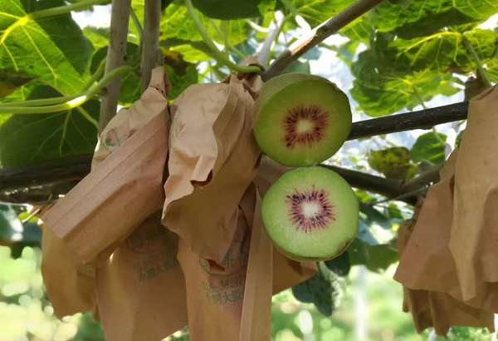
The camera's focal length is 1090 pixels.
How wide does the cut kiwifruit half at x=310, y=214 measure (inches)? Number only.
2.0
